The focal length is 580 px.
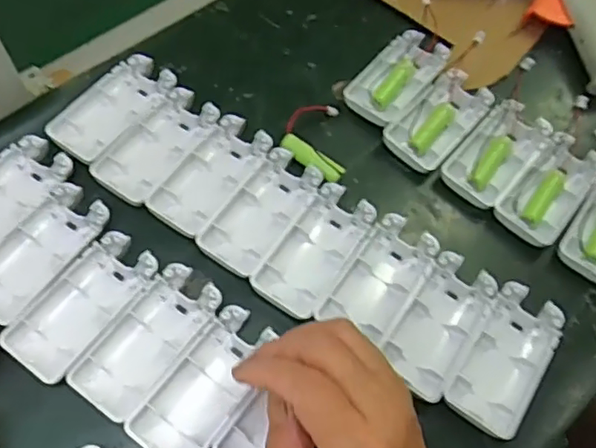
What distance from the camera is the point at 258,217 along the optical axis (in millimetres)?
403

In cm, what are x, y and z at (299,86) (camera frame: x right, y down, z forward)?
(0.1, -10.6, 45.1)

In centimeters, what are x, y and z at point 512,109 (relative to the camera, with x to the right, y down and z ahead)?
(15.8, -8.4, 43.0)

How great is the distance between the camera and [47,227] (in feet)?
1.264

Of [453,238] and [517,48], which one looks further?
[517,48]

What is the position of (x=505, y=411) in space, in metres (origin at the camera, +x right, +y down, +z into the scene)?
(0.123, 0.111, 0.346)

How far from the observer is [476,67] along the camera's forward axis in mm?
472

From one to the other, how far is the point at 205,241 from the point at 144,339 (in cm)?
7.3

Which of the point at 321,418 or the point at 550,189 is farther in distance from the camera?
the point at 550,189

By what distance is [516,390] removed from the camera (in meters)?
0.354

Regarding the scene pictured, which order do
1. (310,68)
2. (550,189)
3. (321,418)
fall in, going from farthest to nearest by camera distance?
(310,68) → (550,189) → (321,418)

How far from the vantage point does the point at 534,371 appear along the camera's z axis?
1.172 ft

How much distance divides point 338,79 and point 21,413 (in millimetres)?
315

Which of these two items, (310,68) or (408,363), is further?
(310,68)

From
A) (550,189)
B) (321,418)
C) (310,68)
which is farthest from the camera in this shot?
(310,68)

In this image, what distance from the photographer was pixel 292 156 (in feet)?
1.352

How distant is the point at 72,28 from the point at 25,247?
255 millimetres

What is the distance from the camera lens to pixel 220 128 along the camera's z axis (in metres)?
0.419

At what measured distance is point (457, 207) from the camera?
41.6 centimetres

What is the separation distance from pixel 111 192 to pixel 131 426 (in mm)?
153

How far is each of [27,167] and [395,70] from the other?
0.276 meters

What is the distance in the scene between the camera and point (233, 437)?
33.1 cm

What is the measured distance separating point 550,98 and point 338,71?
6.93 inches
